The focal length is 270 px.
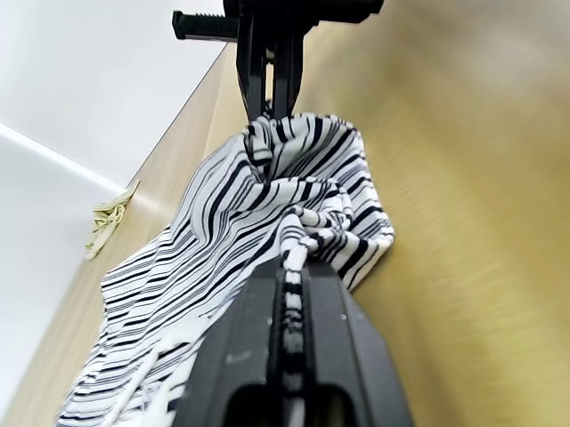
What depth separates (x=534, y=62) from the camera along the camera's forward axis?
0.116 m

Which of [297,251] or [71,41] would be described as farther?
[71,41]

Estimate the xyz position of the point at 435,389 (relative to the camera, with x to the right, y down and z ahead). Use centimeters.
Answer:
(4.9, 5.4, 9.1)

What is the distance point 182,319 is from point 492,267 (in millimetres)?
185

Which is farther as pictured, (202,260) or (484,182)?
(202,260)

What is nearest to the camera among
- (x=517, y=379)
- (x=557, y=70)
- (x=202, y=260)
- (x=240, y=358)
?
(x=240, y=358)

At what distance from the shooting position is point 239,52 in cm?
18.0

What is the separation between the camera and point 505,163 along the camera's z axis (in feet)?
0.350

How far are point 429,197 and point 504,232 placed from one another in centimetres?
3.2

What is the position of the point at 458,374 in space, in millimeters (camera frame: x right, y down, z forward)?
(56, 48, 89)

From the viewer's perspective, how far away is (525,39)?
0.123 meters

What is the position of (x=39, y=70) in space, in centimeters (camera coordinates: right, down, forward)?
(-66.1, -42.4, 70.2)

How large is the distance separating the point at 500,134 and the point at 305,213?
89 mm

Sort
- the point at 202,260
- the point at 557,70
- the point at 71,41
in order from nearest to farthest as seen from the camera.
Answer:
the point at 557,70, the point at 202,260, the point at 71,41

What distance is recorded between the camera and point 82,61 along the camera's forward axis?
0.704m

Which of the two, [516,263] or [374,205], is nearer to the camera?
[516,263]

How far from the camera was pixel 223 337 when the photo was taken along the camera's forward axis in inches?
2.46

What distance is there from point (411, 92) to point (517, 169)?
0.268ft

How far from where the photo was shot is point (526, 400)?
7.5 centimetres

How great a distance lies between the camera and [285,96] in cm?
17.5

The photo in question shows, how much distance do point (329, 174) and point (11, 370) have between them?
81.2cm

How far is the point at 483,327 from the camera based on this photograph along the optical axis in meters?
0.090
